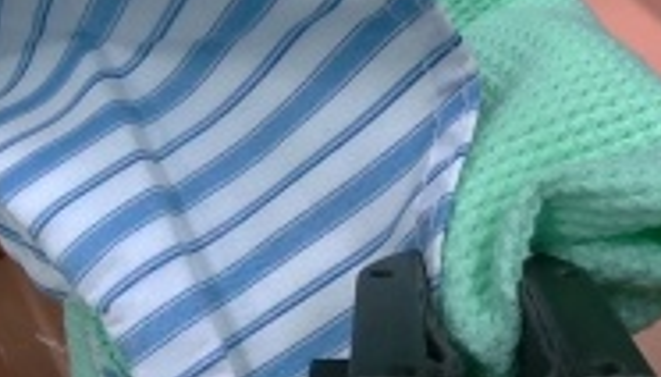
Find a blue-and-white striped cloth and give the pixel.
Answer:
[183,104]

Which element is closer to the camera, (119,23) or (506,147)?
(506,147)

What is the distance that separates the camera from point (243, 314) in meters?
0.102

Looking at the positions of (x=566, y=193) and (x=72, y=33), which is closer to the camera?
(x=566, y=193)

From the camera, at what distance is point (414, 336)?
0.076m

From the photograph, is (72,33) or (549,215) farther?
(72,33)

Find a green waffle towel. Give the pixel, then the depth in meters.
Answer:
(595, 140), 0.090 meters

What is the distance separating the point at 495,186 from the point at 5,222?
0.246 feet

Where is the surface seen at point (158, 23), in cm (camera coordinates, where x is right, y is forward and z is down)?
(-2.5, 12.0, -2.4)

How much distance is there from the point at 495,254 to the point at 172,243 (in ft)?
0.145

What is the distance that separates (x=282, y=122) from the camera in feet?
0.369

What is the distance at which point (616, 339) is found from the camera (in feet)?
0.242

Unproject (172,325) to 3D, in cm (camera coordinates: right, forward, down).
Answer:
(-2.0, 9.9, 1.8)

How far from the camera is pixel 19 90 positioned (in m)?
0.124

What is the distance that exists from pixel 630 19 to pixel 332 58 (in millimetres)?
181

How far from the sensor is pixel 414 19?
0.103 meters

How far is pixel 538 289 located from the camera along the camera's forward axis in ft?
0.278

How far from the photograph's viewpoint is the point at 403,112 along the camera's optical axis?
102 millimetres

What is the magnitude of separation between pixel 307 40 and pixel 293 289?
36 millimetres
